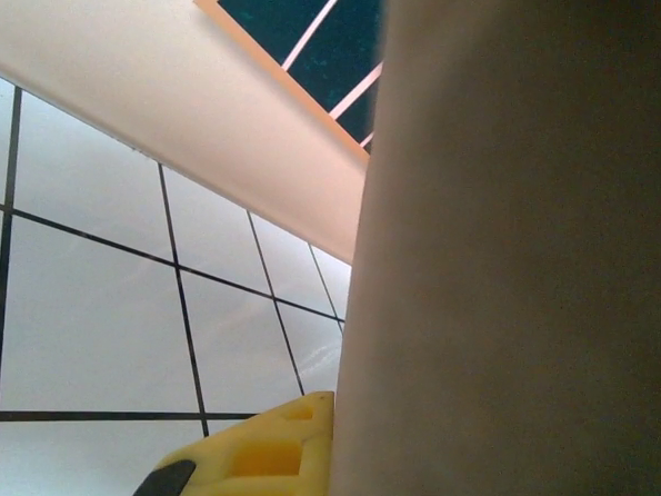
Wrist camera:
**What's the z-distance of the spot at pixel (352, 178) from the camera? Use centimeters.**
48.2 centimeters.

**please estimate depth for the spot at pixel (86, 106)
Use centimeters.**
30.5 centimeters.

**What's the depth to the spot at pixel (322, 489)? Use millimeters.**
56 millimeters.

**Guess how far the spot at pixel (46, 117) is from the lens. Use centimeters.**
26.6 centimeters.

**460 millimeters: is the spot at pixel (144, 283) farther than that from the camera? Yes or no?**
No.

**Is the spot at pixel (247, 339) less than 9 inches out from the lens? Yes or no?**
No.

